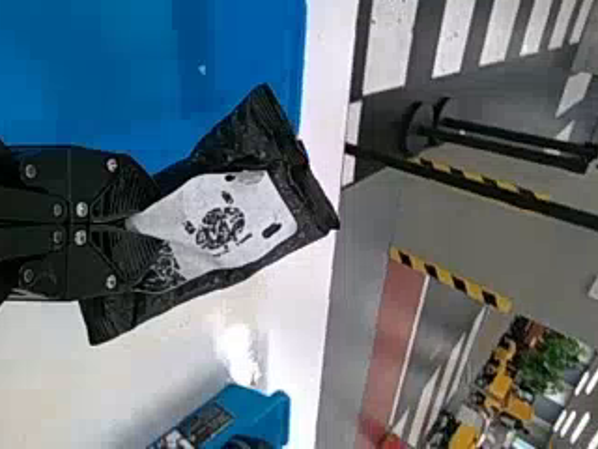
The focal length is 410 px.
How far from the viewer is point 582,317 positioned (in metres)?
2.121

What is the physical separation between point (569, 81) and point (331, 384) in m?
5.312

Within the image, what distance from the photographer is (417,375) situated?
4938 mm

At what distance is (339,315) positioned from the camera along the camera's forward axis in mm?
2627

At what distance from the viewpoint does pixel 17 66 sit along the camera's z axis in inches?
9.33

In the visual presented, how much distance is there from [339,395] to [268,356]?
113.58 inches

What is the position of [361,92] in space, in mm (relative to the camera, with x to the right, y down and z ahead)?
(289, -613, 1880)

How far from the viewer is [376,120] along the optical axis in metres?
2.073

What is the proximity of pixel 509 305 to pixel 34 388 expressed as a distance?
2521 mm

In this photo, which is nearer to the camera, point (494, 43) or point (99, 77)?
point (99, 77)

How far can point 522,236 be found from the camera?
2.183m

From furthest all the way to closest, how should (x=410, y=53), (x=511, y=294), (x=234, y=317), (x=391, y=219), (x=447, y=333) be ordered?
(x=447, y=333) > (x=391, y=219) > (x=511, y=294) > (x=410, y=53) > (x=234, y=317)

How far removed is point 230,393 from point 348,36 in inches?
17.78

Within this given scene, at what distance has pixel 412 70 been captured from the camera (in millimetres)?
2168

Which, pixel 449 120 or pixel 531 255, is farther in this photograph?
pixel 449 120

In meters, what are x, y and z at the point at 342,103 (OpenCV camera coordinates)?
(0.053, -0.148, 0.497)

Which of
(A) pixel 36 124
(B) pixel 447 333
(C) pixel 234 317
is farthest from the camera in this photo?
(B) pixel 447 333

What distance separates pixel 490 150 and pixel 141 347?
218.7cm

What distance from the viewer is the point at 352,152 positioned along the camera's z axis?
1796mm

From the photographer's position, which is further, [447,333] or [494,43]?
[447,333]

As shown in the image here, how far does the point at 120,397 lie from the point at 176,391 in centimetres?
7.5

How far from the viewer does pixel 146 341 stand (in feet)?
1.289

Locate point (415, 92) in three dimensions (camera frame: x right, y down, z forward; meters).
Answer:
(0.656, -0.745, 2.289)
